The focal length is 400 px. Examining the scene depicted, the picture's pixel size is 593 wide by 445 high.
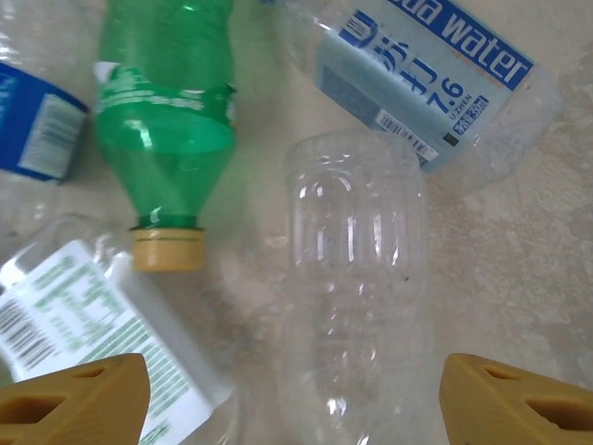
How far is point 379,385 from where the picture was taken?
161 millimetres

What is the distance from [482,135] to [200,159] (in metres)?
0.12

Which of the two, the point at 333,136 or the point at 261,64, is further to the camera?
the point at 261,64

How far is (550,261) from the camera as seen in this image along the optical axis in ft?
0.69

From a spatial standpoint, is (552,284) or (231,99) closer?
(231,99)

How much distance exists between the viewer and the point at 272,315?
0.20m

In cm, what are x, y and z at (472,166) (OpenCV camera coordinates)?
(7.9, -2.5, 17.8)

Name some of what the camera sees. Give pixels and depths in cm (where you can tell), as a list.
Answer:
- green bottle (169, 109): 15.6 cm
- clear unlabelled bottle (354, 291)
- white-labelled bottle (92, 322): 16.1 cm
- soda-water bottle (435, 79)

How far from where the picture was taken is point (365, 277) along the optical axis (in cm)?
16.0

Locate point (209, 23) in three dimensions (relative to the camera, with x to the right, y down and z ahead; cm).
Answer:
(-3.8, -8.6, 17.3)

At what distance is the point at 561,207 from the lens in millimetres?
215

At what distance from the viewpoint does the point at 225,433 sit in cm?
19.5

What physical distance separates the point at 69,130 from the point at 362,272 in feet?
0.48

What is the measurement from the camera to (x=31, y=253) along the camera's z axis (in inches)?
6.58

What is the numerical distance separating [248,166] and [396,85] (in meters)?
0.09

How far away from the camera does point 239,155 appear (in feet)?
0.70

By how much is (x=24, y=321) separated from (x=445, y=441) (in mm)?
201

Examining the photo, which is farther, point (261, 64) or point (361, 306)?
point (261, 64)
